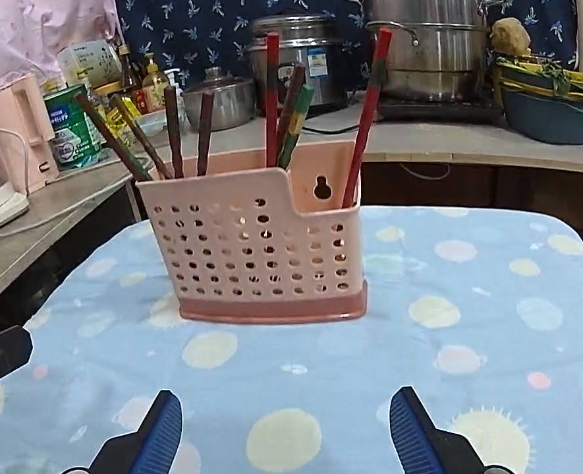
From the lens, the spot at column 217, row 465 is about 243 mm away.
Between the spot at column 83, row 24 and the spot at column 71, row 370, the greater distance from the camera belongs to the spot at column 83, row 24.
The depth of the spot at column 64, row 394 is 317 mm.
Measured in 3D, the distance from the spot at column 64, row 394 to the spot at column 217, row 465 is 178 mm.
The camera is separated from the spot at column 441, row 93 by 818 mm.
The estimated distance from the spot at column 83, row 24 to the spot at column 576, row 211 is 1464 mm.
